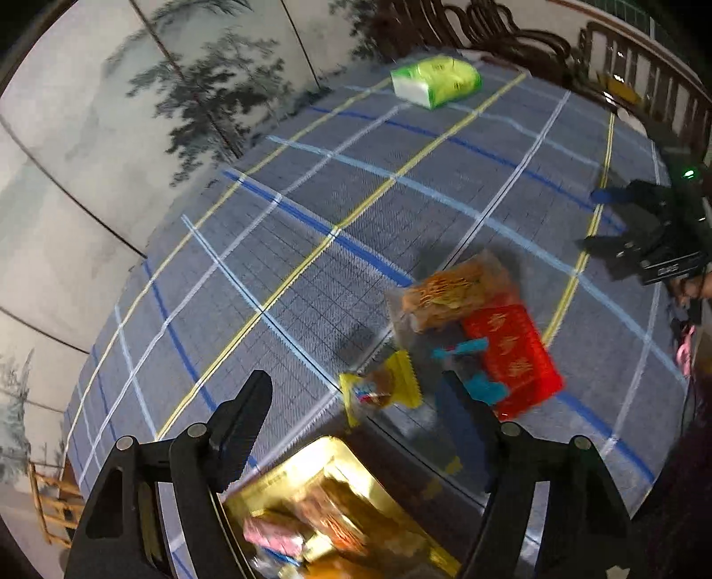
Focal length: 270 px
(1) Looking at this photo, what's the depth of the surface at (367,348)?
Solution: Approximately 217 millimetres
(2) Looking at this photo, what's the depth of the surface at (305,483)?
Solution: Approximately 180 millimetres
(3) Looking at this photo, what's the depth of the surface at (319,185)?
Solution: Approximately 312 millimetres
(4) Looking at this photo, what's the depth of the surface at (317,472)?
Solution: Approximately 181 millimetres
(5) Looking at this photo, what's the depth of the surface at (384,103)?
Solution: Approximately 371 millimetres
